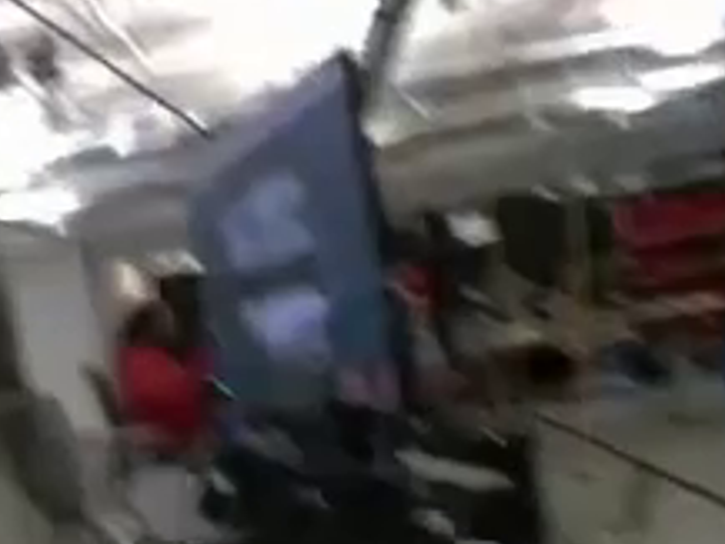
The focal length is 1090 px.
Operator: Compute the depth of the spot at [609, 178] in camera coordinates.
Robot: 578.2 centimetres
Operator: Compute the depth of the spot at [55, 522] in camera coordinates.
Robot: 333.9 centimetres
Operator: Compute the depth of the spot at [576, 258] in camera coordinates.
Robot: 577.1 centimetres
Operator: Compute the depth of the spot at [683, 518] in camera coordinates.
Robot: 475.0 centimetres
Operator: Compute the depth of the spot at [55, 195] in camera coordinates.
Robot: 529.2 centimetres
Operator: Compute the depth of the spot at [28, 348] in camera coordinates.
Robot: 526.9 centimetres
